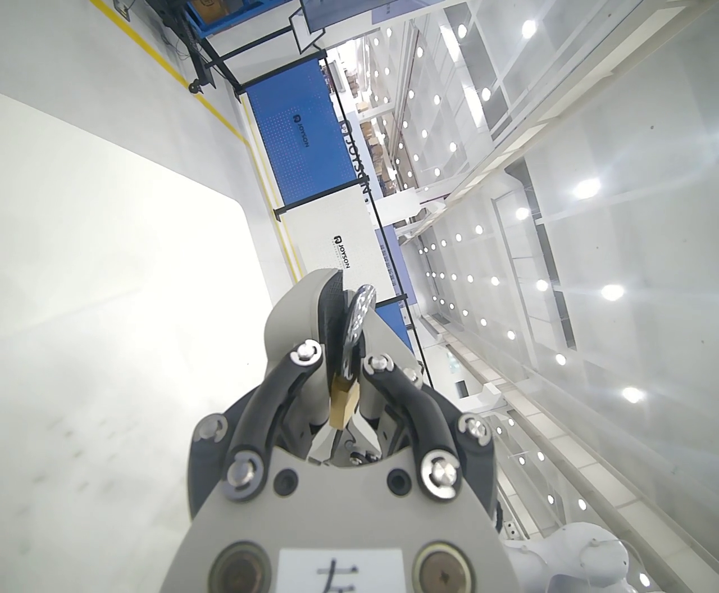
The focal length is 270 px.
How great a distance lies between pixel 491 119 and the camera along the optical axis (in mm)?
4004

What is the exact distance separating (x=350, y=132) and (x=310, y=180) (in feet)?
2.152

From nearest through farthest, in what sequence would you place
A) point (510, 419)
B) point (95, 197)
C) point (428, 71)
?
point (95, 197), point (428, 71), point (510, 419)

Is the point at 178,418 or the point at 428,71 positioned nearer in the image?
the point at 178,418

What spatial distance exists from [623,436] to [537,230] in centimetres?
313.3

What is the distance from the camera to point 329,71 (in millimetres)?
2719

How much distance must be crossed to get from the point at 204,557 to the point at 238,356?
1.427 ft

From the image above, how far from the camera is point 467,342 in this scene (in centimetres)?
677.6

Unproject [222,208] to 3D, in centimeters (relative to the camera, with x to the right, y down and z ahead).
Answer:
(-24.9, -17.4, 52.1)

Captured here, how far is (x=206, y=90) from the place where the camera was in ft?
6.879

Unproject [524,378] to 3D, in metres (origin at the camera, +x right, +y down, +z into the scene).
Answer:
(3.579, 1.659, 5.330)

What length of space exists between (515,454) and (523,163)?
17.829 ft

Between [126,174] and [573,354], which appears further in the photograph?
[573,354]

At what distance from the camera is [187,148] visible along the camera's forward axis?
1.674 metres

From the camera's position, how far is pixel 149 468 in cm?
24.6

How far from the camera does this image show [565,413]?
171.23 inches

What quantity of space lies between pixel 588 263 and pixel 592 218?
58.3 centimetres

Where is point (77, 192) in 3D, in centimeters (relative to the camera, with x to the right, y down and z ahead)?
(-26.5, -10.1, 24.2)

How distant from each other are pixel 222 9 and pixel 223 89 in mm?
627

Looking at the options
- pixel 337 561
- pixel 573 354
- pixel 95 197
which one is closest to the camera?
pixel 337 561

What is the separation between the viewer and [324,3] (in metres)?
1.733

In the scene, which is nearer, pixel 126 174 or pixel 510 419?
pixel 126 174

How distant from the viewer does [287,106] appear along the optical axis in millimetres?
2805
